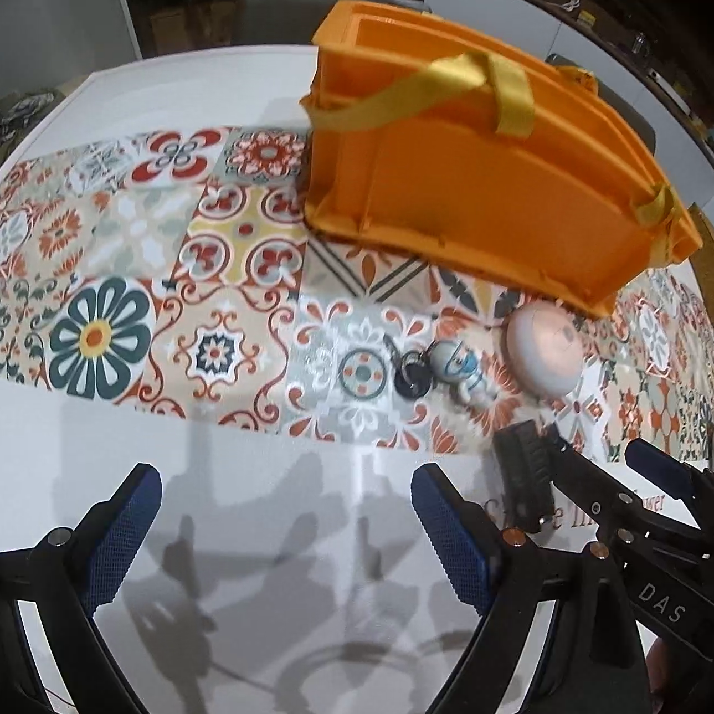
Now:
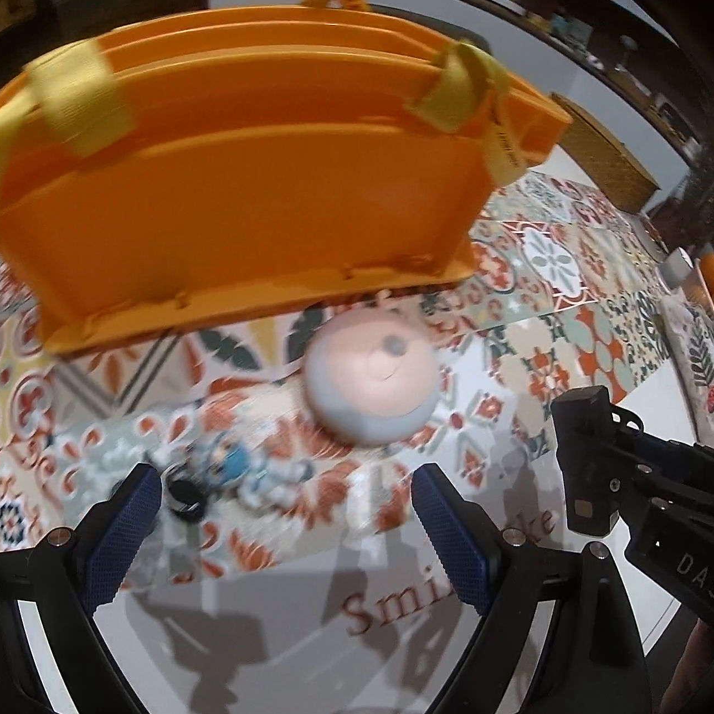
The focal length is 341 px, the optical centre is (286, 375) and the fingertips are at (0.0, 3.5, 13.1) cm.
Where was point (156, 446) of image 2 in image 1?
[397, 334]
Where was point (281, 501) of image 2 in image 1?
[479, 405]
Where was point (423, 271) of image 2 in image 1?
[582, 299]
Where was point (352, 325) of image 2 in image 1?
[546, 310]
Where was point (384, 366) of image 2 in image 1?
[562, 344]
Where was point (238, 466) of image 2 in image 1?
[471, 366]
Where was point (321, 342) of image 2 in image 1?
[529, 311]
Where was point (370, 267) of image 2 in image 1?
[555, 280]
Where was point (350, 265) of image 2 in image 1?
[545, 273]
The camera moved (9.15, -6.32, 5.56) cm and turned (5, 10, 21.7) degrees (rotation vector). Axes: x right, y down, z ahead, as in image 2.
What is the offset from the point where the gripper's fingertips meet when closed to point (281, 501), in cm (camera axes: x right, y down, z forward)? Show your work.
Match in image 1: (479, 405)
Lens distortion: too large to triangulate
Depth by eye ≈ 14.8 cm
Right of the camera ≈ -0.2 cm
Down from the camera ≈ 5.7 cm
Offset = (right, down, depth) − fingertips = (-0.2, 5.7, 14.8) − (0.0, 3.5, 13.1) = (-0.2, 2.2, 1.7) cm
Between the fingers? no
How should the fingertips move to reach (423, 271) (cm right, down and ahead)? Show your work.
Match in image 1: (582, 299)
Lens distortion: too large to triangulate
Depth by eye ≈ 19.5 cm
Right of the camera ≈ 8.6 cm
Down from the camera ≈ -6.6 cm
Offset = (right, down, depth) − fingertips = (8.6, -6.6, 19.5) − (0.0, 3.5, 13.1) = (8.6, -10.1, 6.4) cm
Between the fingers? no
